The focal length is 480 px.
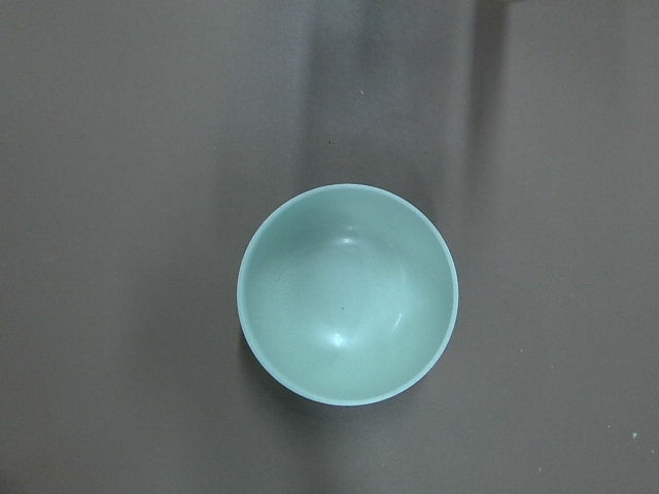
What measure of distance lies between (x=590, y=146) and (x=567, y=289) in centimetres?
10.8

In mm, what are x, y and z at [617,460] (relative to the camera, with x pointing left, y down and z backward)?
(-205, 154, -339)

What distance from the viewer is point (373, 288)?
343mm

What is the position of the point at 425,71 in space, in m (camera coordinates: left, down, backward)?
(-0.071, -0.130, -0.356)

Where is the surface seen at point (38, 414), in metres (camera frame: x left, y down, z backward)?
(0.208, 0.120, -0.338)

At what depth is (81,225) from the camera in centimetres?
34.7

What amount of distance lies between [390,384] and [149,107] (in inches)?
10.28

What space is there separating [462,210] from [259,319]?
16.6cm

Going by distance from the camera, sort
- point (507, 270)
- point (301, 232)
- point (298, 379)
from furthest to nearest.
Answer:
point (507, 270)
point (301, 232)
point (298, 379)

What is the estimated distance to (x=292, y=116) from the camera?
35.3 cm

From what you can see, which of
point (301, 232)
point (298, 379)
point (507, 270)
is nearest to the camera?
point (298, 379)

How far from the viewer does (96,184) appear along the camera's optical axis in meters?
0.35

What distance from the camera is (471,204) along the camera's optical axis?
0.35 meters

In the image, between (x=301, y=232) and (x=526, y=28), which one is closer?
(x=301, y=232)

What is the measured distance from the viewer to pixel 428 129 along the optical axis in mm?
354

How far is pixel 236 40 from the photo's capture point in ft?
1.17

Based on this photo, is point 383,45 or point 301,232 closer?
point 301,232

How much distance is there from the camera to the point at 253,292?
1.001 feet

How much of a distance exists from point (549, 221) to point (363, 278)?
0.468 ft

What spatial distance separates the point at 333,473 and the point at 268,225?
18.5 cm

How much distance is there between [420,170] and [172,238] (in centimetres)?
18.9

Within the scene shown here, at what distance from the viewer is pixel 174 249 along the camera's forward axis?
0.35 m

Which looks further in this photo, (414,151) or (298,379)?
(414,151)
